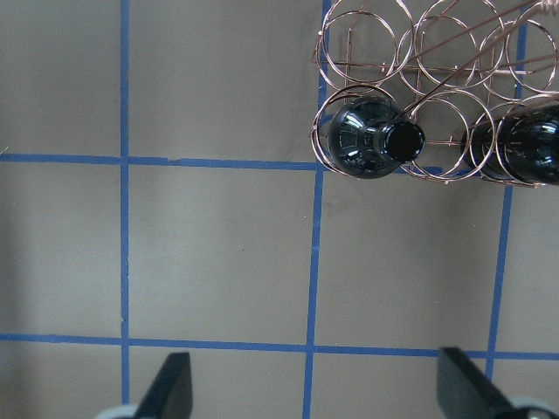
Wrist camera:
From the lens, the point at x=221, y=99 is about 0.50 m away.
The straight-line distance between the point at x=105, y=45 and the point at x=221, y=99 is 0.15 m.
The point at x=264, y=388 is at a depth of 0.54 m.
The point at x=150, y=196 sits 0.51 m from the camera.
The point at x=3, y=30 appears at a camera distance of 0.49 m.
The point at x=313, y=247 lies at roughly 0.52 m from the camera.
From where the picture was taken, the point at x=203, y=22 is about 0.48 m away.
